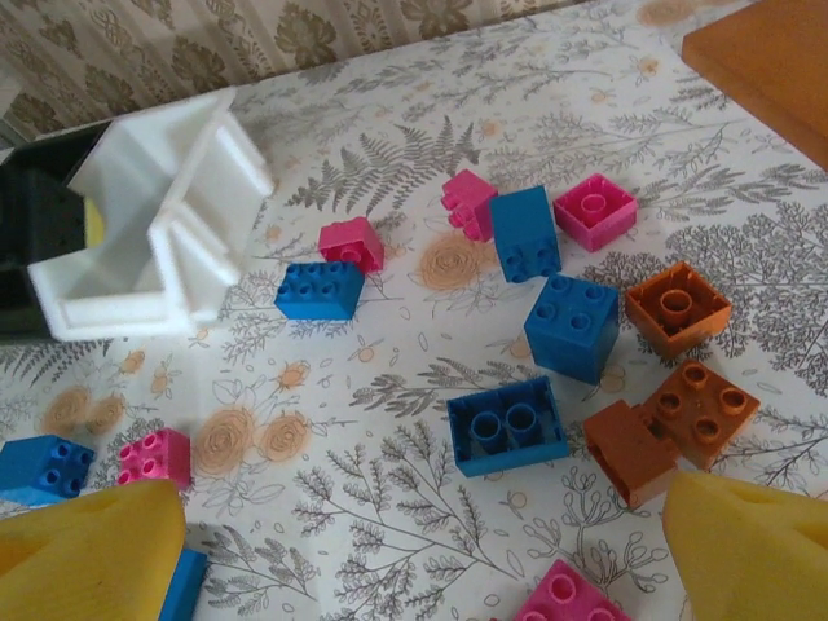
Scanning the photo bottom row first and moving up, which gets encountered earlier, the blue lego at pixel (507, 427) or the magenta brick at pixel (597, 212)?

The blue lego

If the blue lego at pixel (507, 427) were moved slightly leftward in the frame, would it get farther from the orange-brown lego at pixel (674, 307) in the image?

Yes

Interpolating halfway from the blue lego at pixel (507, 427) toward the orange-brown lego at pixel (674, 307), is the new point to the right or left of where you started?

Right

